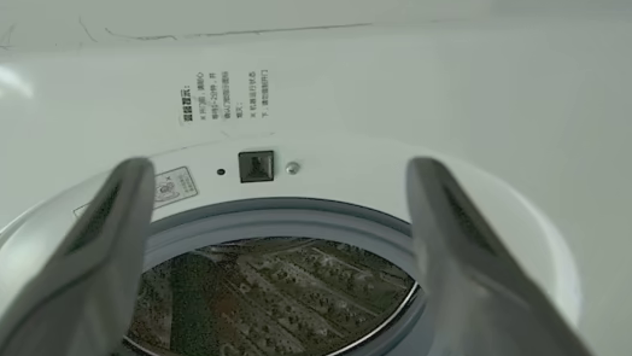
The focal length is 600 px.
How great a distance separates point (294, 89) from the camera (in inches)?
12.44

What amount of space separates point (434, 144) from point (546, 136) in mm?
70

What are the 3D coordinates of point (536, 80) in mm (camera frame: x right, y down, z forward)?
(122, -55, 336)

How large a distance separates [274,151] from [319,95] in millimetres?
59

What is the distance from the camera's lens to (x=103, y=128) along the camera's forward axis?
1.027ft

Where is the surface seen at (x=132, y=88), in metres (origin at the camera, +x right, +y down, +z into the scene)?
(-0.095, -0.046, 0.301)

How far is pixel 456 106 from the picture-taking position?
34.0 cm

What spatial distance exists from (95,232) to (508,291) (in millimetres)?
61

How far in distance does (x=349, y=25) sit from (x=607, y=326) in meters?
0.36

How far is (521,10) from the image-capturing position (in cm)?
31.8

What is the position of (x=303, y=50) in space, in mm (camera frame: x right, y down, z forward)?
(-7, -66, 301)

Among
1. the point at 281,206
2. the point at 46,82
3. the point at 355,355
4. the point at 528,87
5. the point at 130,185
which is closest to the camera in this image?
the point at 130,185

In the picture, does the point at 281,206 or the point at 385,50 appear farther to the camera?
the point at 281,206

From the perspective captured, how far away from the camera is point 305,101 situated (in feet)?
1.06

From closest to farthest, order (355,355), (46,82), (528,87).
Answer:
(46,82) < (528,87) < (355,355)

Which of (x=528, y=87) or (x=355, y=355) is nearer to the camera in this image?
(x=528, y=87)

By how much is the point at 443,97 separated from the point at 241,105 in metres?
0.11

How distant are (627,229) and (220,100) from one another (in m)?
0.30

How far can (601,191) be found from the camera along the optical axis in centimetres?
40.2

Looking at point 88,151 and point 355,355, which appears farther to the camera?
point 355,355

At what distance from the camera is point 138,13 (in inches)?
12.22

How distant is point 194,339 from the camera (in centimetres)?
67.5

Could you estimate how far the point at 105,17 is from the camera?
1.001ft
